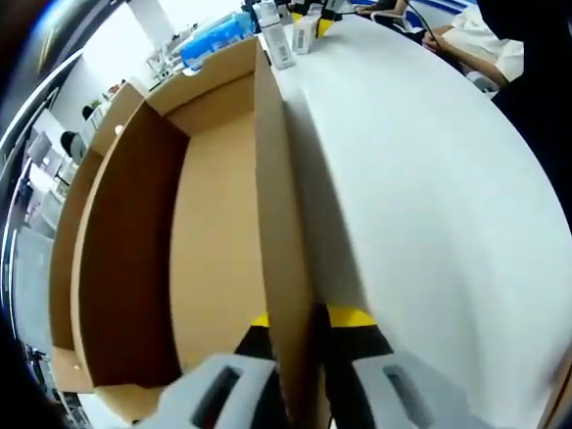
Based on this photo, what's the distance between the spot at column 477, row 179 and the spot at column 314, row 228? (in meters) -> approx. 0.152m
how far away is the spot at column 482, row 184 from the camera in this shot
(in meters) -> approx. 0.115m
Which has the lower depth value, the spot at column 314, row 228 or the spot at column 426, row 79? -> the spot at column 314, row 228
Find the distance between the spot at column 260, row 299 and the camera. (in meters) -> approx. 0.140m
